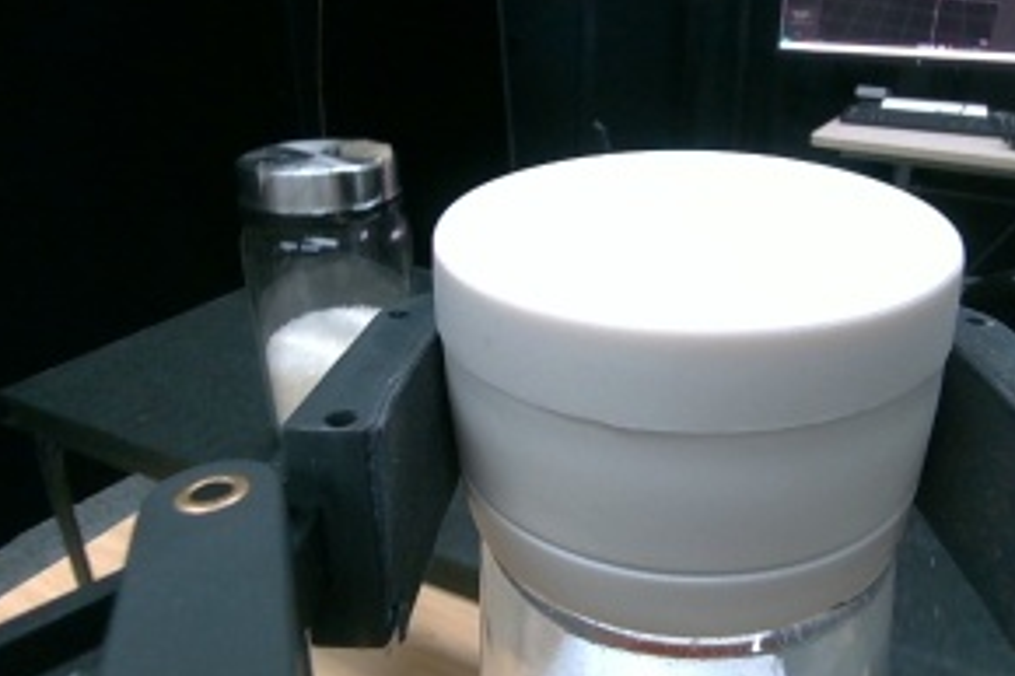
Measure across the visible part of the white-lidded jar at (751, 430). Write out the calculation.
Physical size ≈ 4.7 cm
Edge pixels: (460, 430), (929, 430)
Apparent size = 929 − 460 = 469 px
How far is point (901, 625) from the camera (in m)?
0.21
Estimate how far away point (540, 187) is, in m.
0.09
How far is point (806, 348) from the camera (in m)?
0.06
